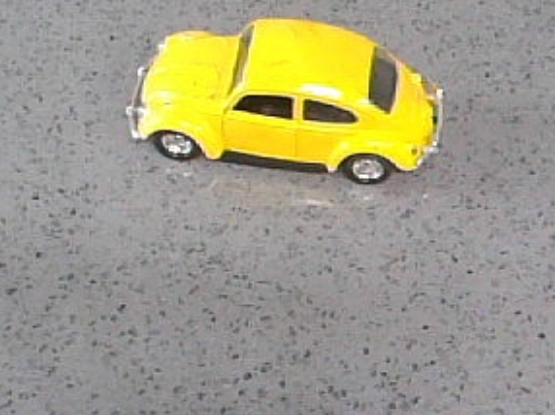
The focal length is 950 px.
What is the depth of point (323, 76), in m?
0.320
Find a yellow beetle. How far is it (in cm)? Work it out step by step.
Position in the image: (286, 92)
Edges: (141, 77), (441, 115)
Size in the image = √((441 - 141)² + (115 - 77)²) = 302 px
Real size ≈ 10.8 cm
Distance = focal length × real size / size in the image = 950 × 10.8 / 302 = 34.0 cm
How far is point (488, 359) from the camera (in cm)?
30.9
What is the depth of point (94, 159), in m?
0.346
